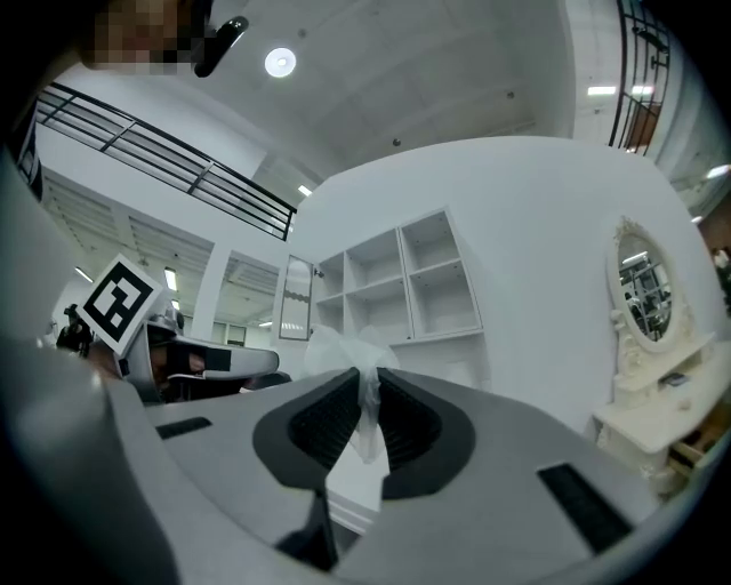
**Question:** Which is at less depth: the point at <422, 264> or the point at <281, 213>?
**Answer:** the point at <422, 264>

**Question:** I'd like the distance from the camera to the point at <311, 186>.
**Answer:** about 3.83 m

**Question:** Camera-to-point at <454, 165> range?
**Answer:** about 1.15 m

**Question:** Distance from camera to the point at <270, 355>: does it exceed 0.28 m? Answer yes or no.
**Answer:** no

